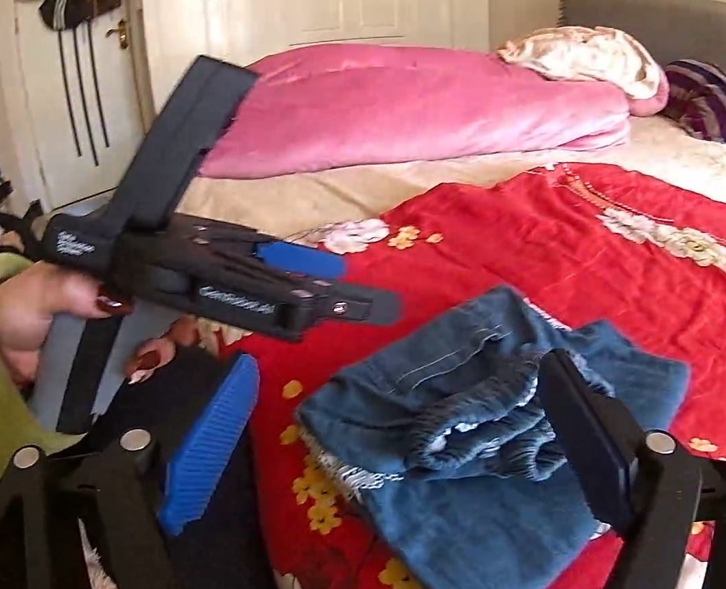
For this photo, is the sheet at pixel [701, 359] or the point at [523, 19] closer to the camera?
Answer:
the sheet at pixel [701, 359]
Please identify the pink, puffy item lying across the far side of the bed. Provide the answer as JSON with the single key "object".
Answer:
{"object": "blanket"}
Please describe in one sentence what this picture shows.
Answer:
The picture shows a folded blue denim garment on a red floral cloth on a bed, with a person's hand holding a black gripper device on the left and bedding in the background.
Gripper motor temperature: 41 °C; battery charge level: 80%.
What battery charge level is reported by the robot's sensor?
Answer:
80%
